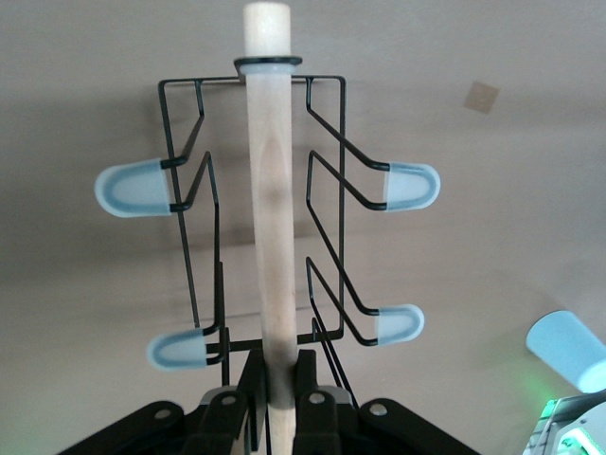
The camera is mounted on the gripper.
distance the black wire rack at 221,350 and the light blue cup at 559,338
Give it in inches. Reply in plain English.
Straight-line distance, the black wire rack at 221,350 to the light blue cup at 559,338: 18.8 inches.
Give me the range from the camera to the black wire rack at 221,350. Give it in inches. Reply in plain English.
The picture puts the black wire rack at 221,350 at a depth of 7.4 inches.
